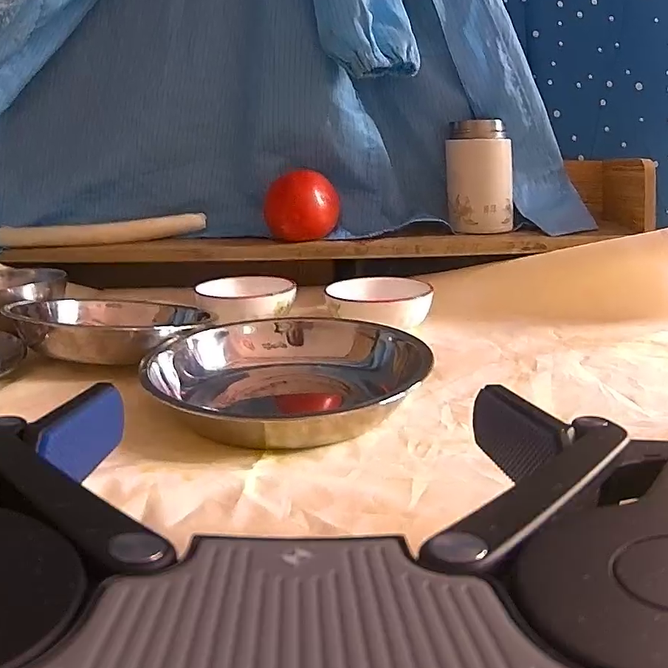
In the camera view, does sliding the red tomato seen at (x=301, y=208) toward the pale rolling pin mean moving it left or right?
left
Interpolating halfway from the red tomato seen at (x=301, y=208) toward the pale rolling pin, is the new point to the right or left of where you started?
left
Moving the wooden board seen at (x=617, y=192) away from the photo's centre by pulling: which side is the puller on, right or left?
right
